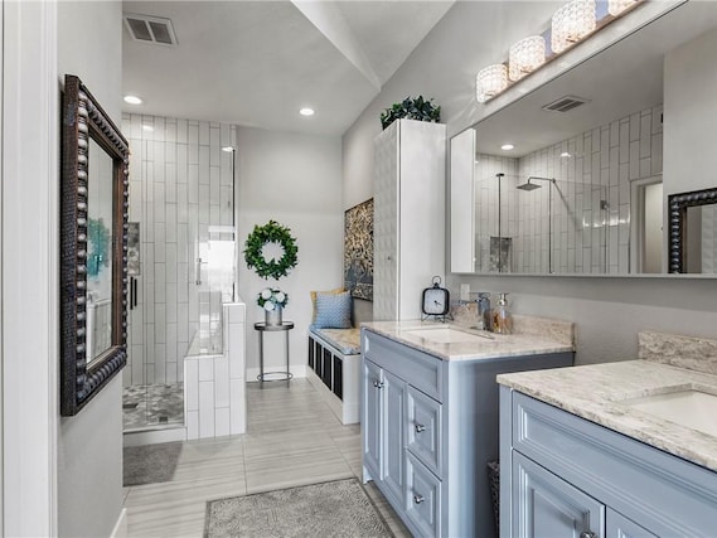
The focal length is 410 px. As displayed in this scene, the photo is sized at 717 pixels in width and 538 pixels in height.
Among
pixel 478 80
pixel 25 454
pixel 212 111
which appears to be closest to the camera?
pixel 25 454

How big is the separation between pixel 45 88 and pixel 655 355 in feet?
6.33

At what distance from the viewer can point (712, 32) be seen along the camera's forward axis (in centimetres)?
118

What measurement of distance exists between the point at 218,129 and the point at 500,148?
10.7 feet

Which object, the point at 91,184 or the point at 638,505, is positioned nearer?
the point at 638,505

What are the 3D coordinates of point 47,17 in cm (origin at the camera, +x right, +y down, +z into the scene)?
(-78, -63, 102)

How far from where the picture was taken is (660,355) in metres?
1.32

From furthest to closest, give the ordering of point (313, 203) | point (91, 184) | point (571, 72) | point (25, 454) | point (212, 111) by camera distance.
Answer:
point (313, 203) > point (212, 111) > point (571, 72) > point (91, 184) > point (25, 454)

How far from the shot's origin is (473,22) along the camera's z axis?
7.50 feet

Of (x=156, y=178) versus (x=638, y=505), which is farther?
(x=156, y=178)

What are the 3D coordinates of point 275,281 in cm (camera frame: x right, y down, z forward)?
(-93, 14, 456)

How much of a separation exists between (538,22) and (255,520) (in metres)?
2.66

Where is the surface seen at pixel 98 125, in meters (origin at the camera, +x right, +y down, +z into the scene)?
(-0.85, -0.47, 1.34)

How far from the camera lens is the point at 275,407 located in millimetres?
3607

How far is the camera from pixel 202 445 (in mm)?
2872

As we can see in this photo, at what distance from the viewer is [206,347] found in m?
3.31

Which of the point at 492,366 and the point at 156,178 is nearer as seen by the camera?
the point at 492,366

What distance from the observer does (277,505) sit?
2086 mm

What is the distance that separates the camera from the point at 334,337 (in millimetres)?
3765

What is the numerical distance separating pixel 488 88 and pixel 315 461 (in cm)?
239

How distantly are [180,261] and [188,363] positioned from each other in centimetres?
141

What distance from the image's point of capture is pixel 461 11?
7.86 feet

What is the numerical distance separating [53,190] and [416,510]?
1.72 metres
